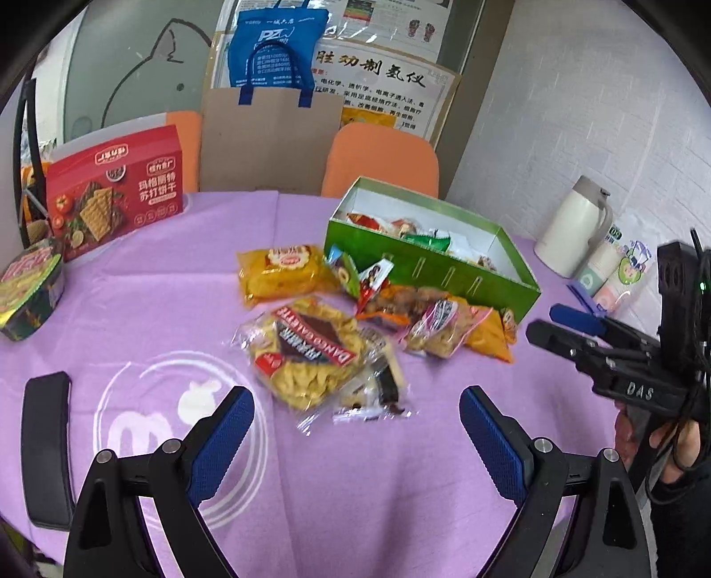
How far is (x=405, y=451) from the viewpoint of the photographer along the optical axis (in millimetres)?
190

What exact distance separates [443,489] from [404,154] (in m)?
0.795

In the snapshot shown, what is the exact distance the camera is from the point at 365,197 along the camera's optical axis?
1.460ft

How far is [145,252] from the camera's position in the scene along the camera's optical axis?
10.58 inches

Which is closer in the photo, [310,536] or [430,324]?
[310,536]

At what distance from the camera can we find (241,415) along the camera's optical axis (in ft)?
0.308

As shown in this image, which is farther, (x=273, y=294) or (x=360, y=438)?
(x=273, y=294)

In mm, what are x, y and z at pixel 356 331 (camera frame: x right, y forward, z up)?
(0, 216, -17)

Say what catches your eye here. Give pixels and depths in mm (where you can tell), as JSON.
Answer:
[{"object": "red cracker carton", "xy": [113, 191]}, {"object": "purple tablecloth", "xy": [147, 303], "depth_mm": 220}]

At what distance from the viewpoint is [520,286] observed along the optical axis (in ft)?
0.926

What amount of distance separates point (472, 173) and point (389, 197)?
753mm

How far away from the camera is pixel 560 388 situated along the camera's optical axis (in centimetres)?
27.4

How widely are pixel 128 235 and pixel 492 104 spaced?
1.227 meters

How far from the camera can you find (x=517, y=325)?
0.324 meters

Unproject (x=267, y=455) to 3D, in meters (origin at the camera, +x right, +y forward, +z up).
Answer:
(-0.062, 0.164, -0.101)

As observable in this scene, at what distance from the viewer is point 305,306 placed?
9.03 inches

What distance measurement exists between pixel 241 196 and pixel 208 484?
465mm

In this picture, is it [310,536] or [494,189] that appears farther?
[494,189]
